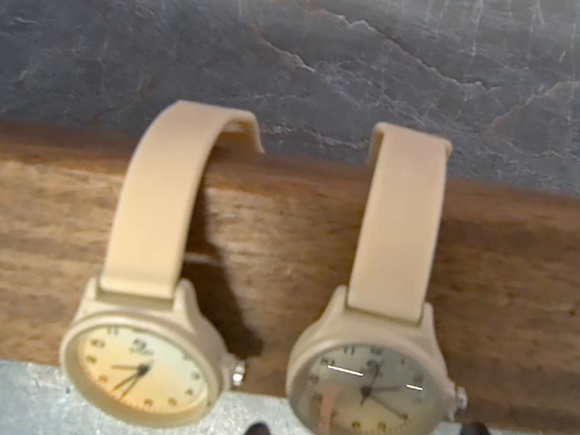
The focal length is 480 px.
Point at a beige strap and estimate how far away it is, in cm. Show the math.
Position in the image: (168, 160)
Edge pixels: (111, 291), (223, 108)
Apparent size = sqrt((223 - 111)**2 + (291 - 108)**2) = 215 px
Physical size ~ 4.0 cm
Distance = focal length * physical size / apparent size = 480 * 4.0 / 215 = 8.9 cm
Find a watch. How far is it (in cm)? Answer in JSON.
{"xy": [149, 364], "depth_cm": 9.2}
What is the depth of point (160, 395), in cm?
9.6
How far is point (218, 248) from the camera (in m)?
0.099
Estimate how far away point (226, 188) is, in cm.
9.7
